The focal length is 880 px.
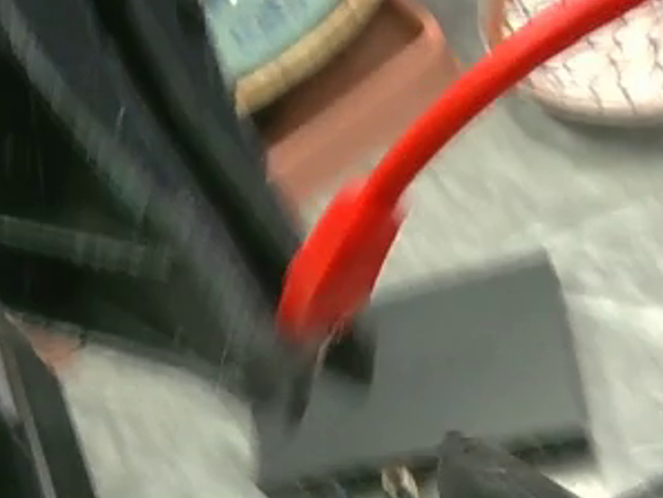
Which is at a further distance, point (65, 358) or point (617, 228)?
point (65, 358)

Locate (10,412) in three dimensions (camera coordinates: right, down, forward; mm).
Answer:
(-216, 109, 563)

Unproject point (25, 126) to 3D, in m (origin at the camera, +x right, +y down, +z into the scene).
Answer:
(-0.064, -0.026, 0.181)

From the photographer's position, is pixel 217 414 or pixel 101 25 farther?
pixel 217 414

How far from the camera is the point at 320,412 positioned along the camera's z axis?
442mm

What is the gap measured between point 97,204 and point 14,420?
42.8 centimetres

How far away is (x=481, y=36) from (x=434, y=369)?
0.264m

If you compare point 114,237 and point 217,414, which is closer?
point 114,237

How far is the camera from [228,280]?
0.532 ft

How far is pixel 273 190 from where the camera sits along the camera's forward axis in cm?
17.6

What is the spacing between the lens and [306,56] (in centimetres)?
53.3

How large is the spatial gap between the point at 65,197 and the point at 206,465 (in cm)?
32.0

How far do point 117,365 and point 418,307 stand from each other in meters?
0.208

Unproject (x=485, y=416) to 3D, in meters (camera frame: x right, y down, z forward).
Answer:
(0.070, 0.077, 0.407)

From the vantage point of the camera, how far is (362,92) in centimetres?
55.7

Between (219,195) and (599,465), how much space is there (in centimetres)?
28.8

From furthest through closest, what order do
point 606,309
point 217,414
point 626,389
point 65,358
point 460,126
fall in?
point 65,358 > point 217,414 > point 606,309 > point 626,389 > point 460,126

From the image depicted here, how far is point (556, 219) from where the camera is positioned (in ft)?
1.607

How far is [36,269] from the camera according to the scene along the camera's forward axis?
7.47 inches

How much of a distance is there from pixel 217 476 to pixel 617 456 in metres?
0.203

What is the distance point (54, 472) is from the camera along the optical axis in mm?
517

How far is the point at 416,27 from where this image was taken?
23.16 inches

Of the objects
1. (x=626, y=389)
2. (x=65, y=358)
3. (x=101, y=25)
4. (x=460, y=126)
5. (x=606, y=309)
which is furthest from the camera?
(x=65, y=358)
